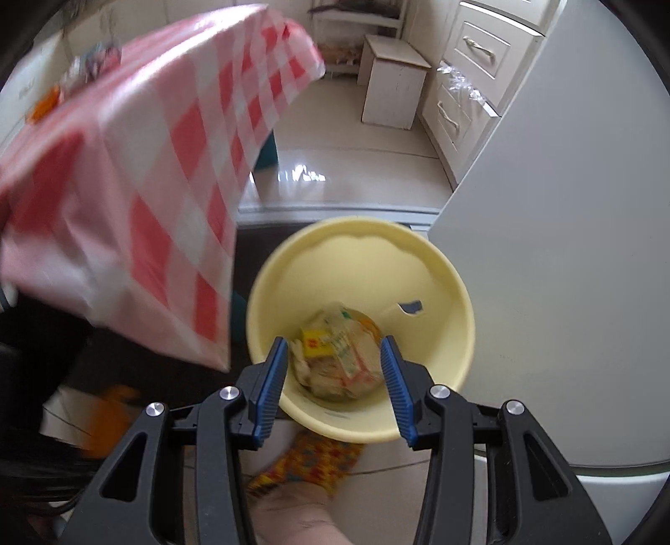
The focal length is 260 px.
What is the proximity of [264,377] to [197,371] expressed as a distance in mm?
421

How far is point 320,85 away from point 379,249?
0.967m

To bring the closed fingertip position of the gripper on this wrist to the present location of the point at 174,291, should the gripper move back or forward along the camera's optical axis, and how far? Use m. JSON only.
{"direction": "forward", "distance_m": 0.027}

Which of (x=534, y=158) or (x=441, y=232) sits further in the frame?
(x=441, y=232)

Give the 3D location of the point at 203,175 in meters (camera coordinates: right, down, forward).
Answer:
(-0.123, -0.098, 0.203)

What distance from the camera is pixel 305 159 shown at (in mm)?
654

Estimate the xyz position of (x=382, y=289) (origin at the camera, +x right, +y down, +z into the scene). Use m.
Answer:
(0.068, 0.012, 0.368)

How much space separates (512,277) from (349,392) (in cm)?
29.4

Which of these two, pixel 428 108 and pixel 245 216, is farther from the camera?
pixel 428 108

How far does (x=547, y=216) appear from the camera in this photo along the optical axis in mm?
188

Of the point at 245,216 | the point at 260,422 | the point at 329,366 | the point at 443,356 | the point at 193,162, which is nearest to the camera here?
the point at 260,422

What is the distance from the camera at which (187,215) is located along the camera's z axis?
0.180m

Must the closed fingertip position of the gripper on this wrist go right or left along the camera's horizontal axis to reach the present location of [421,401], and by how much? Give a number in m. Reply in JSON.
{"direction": "right", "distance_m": 0.027}

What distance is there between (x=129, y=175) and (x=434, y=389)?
170mm

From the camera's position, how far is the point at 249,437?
0.062 m

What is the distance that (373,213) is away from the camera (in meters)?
0.601

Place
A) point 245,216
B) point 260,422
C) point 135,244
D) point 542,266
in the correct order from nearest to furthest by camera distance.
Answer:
point 260,422, point 135,244, point 542,266, point 245,216

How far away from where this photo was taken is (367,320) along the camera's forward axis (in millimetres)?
422

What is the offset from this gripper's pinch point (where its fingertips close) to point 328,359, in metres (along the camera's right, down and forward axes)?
(-0.012, 0.092, 0.279)

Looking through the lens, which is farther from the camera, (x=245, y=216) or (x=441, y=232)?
(x=245, y=216)

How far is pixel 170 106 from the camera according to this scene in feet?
0.388

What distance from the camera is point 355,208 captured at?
602mm

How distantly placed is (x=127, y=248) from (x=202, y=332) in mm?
126

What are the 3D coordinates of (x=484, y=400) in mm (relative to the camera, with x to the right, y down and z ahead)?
(211, 168, 293)

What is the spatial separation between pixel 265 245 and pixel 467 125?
0.549 m

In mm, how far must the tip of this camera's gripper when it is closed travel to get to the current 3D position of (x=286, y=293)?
165

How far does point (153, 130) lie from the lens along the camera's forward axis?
0.356 feet
